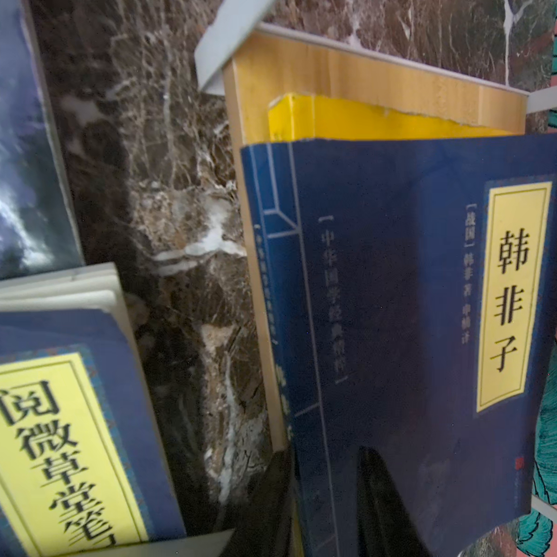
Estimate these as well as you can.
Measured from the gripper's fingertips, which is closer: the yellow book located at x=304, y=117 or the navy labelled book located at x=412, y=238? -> The navy labelled book.
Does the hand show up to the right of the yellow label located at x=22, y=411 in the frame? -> Yep.
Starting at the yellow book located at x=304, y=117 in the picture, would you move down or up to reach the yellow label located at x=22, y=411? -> Down.
